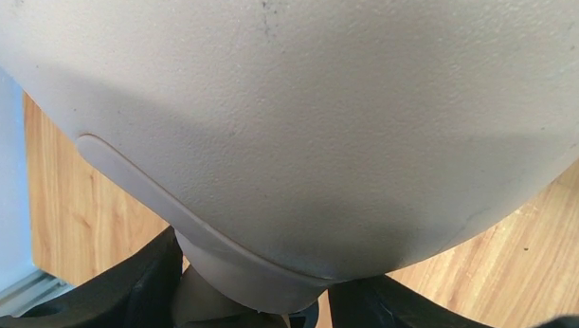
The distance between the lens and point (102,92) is 7.9 cm.
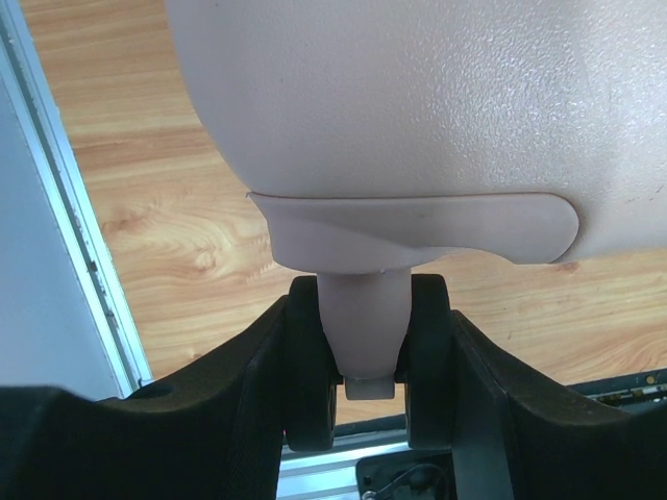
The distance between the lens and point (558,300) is 35.2 cm.
